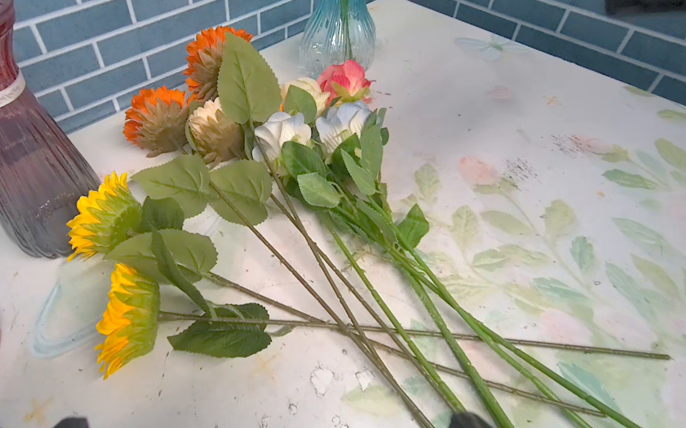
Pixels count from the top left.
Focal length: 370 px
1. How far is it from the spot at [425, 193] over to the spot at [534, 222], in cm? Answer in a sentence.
distance from the spot at [425, 193] to the spot at [534, 222] is roughly 11.0 cm
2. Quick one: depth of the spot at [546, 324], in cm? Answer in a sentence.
Seen from the camera, the spot at [546, 324] lies at a depth of 37.1 cm.
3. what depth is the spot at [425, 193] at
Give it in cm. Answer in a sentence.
The camera is separated from the spot at [425, 193] by 45.4 cm.
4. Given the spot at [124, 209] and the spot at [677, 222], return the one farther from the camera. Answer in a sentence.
Comparing the spot at [677, 222] and the spot at [124, 209], the more distant object is the spot at [677, 222].
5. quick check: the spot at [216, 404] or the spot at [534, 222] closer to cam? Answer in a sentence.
Weighing the spot at [216, 404] against the spot at [534, 222] for camera distance, the nearer is the spot at [216, 404].
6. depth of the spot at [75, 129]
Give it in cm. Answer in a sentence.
The spot at [75, 129] appears at a camera distance of 47.6 cm.
